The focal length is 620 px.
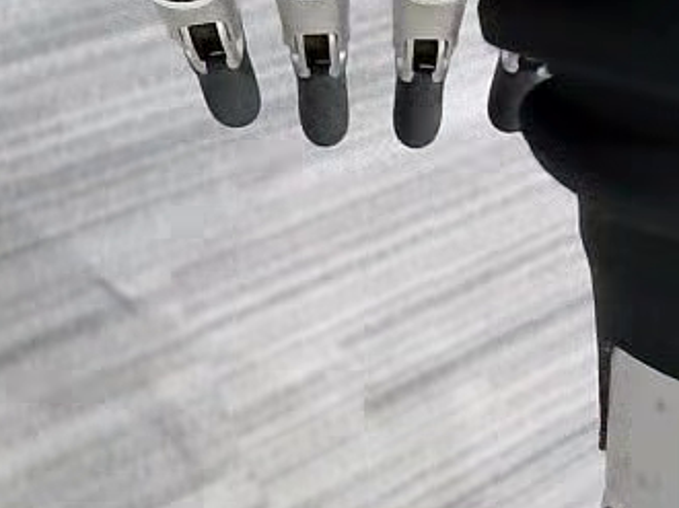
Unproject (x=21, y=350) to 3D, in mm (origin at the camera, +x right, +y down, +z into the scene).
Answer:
(-257, 80, 524)

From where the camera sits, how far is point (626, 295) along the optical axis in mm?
73

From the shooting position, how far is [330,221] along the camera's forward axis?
0.596 m

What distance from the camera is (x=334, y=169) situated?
0.598 m

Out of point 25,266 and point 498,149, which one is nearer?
point 25,266

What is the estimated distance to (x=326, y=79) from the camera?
178 millimetres

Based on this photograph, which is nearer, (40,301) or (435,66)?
(435,66)

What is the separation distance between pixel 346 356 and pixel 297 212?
14.5 centimetres

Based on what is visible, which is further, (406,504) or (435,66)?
(406,504)

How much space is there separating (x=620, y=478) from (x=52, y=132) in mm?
542

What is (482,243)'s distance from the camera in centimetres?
63.8

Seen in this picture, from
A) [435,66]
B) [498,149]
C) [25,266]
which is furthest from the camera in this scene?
[498,149]

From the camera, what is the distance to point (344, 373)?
1.950ft

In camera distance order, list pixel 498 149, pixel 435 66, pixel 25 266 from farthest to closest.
1. pixel 498 149
2. pixel 25 266
3. pixel 435 66

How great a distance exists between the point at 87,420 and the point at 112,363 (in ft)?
0.169

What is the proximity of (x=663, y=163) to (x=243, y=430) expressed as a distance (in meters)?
0.549

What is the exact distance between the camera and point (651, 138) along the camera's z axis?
0.195 ft

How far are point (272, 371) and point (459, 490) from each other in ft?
0.774

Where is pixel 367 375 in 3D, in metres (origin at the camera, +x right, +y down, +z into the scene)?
(0.028, 0.119, 0.601)

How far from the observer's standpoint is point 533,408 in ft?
2.135

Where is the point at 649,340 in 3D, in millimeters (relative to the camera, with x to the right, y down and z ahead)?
(38, 11, 73)

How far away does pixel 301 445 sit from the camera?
1.909 feet

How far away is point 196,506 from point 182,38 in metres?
0.496
